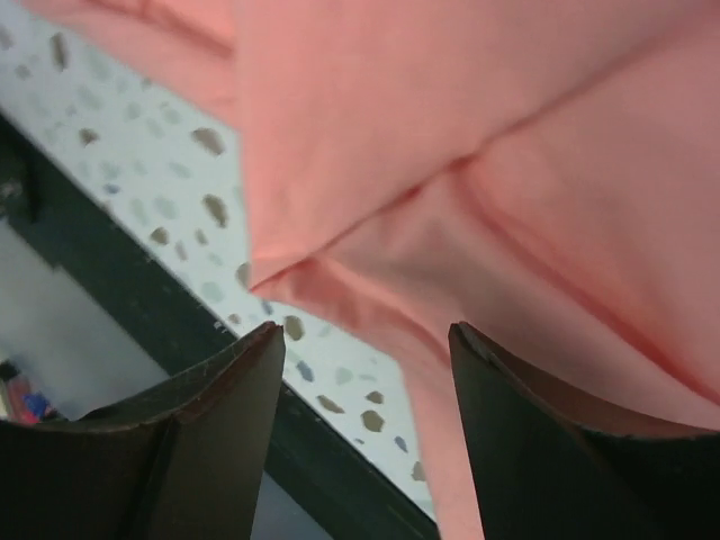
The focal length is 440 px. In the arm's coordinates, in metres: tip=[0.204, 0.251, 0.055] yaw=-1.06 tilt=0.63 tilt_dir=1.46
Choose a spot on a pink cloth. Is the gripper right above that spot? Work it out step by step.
Pink cloth: pixel (498, 165)
Spot straight below the gripper: (399, 295)
Error right in the picture ≈ 0.028 m
Error up in the picture ≈ 0.052 m
Picture right, in the arm's axes = (cos(yaw), sin(yaw)) = (cos(-1.06), sin(-1.06)) = (0.489, -0.872)
Picture up, in the arm's axes = (-sin(yaw), cos(yaw)) = (0.872, 0.489)
Move = error right × picture right + error up × picture up = 0.028 × (0.489, -0.872) + 0.052 × (0.872, 0.489) = (0.059, 0.001) m
Goal = tip + move = (0.204, 0.251) + (0.059, 0.001) = (0.263, 0.252) m
Distance to move = √(0.059² + 0.001²) = 0.059 m
Lined up (within 0.02 m)? 0.059 ≥ 0.02, so no
